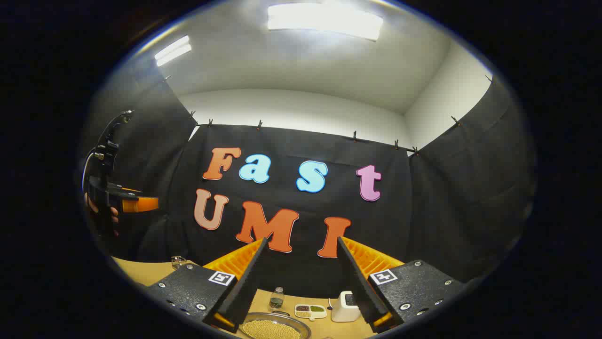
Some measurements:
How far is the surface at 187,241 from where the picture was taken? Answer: ~0.726 m
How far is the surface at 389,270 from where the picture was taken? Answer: ~0.064 m
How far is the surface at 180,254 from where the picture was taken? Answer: ~0.688 m
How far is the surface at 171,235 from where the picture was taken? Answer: ~0.681 m
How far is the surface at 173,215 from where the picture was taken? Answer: ~0.713 m
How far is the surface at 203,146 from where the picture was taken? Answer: ~0.915 m
